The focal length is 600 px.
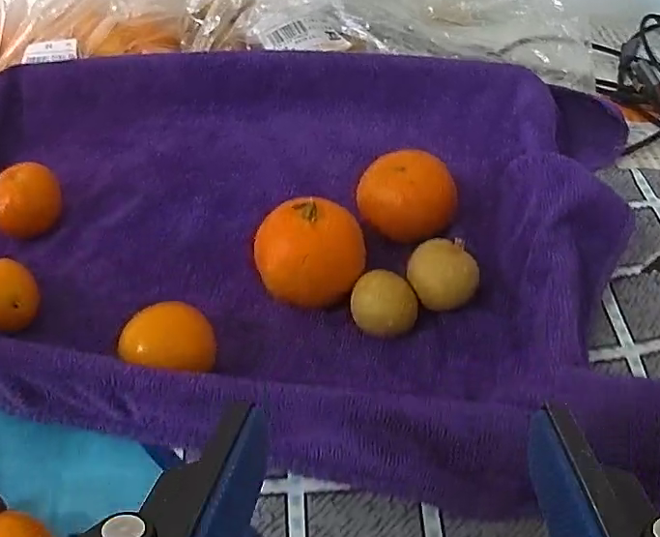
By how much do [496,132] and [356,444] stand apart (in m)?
0.184

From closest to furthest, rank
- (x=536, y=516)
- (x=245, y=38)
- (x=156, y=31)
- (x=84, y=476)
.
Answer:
(x=536, y=516) → (x=84, y=476) → (x=245, y=38) → (x=156, y=31)

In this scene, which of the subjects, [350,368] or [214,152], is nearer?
[350,368]

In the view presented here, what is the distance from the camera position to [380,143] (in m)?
0.299

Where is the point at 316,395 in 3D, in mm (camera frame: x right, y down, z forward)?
(-4, 36, 169)

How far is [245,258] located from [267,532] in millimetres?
116

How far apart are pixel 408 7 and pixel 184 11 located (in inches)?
6.05

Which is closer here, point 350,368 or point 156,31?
point 350,368

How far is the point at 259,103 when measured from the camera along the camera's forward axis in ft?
1.056

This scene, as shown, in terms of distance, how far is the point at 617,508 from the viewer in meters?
0.077

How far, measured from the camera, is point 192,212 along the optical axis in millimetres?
274

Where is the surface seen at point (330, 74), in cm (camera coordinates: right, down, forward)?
(-0.1, -10.4, 30.9)

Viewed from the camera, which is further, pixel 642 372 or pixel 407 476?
pixel 642 372

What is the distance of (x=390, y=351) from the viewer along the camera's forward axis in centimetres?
21.4

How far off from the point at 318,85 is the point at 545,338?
194 mm

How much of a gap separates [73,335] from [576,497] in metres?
0.207

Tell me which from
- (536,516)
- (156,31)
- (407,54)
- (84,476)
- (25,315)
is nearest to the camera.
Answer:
(536,516)

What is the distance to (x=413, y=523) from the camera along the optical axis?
0.572 ft

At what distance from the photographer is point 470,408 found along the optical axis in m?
0.161

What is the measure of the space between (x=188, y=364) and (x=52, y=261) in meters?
0.113

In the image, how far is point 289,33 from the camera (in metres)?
0.333

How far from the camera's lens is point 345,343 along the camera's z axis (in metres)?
0.218

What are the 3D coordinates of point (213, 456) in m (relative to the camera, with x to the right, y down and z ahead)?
(-0.020, 0.031, 0.096)
